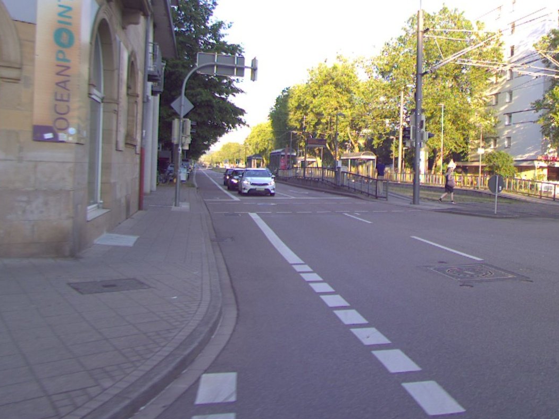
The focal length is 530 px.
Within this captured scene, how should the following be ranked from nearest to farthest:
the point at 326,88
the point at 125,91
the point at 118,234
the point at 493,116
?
the point at 118,234 → the point at 125,91 → the point at 493,116 → the point at 326,88

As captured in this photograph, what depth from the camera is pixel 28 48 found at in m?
7.29

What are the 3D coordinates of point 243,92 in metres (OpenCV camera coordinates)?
(-2.58, -8.33, 38.88)

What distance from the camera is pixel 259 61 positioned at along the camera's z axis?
20148 millimetres

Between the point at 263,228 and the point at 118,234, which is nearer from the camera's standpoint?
the point at 118,234

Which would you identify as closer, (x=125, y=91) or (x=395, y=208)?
(x=125, y=91)

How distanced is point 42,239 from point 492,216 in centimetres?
1301

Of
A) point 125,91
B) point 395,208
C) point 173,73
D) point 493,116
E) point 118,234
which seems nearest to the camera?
point 118,234

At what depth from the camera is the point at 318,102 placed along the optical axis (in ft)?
240

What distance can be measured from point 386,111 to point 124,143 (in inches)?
2366

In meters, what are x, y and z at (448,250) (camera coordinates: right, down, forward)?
(3.23, 0.75, 9.86)

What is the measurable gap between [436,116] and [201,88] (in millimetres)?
34697

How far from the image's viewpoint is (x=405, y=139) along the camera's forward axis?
21848 mm

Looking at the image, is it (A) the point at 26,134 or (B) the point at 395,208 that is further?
(B) the point at 395,208

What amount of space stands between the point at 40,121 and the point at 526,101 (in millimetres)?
61835

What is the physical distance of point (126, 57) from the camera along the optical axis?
39.9ft

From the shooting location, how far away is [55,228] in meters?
7.70

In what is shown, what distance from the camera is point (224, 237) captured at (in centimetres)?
1220

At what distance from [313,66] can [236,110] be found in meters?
40.3

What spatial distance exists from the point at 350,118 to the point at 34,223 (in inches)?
2851

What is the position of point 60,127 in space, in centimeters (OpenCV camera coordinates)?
(-299, -110, 761)

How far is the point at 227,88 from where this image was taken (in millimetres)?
37353

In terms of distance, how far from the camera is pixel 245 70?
65.1 feet
